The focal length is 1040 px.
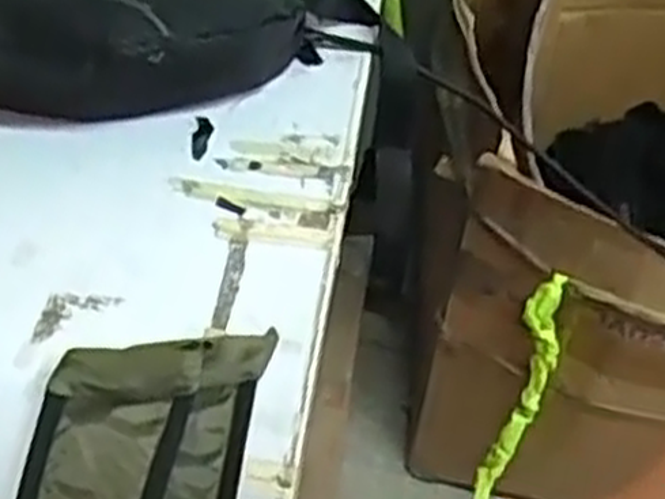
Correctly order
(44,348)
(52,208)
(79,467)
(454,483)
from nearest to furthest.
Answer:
(79,467)
(44,348)
(52,208)
(454,483)

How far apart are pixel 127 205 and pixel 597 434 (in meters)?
0.636

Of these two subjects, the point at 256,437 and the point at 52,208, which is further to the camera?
the point at 52,208

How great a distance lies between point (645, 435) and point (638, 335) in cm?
21.7

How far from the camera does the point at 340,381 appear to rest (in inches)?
46.28

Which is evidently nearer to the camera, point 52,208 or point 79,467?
point 79,467

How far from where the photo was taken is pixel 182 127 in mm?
627

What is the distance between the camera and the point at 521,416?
1018 mm

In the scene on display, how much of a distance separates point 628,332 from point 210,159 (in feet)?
1.392

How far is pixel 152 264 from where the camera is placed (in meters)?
0.581

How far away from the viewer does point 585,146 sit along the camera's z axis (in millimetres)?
1401

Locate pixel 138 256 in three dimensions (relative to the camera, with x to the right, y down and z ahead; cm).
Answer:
(-11.1, 0.4, 58.5)

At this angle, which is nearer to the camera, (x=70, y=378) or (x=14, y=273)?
(x=70, y=378)

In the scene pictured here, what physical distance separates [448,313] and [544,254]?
14.6 centimetres

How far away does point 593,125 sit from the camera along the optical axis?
4.787 ft

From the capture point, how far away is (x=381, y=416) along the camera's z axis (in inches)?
52.79

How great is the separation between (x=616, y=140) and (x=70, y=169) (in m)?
0.944

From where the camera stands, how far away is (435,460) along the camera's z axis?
1.203m

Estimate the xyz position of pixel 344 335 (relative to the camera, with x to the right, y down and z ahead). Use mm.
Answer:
(12, 96, 1184)

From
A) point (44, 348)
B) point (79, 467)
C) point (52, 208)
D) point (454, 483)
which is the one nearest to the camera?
point (79, 467)

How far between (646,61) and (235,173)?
0.895m

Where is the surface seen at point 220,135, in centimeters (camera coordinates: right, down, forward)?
(-6.8, -6.9, 62.2)

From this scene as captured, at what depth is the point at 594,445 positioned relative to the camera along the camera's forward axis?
1.093 meters
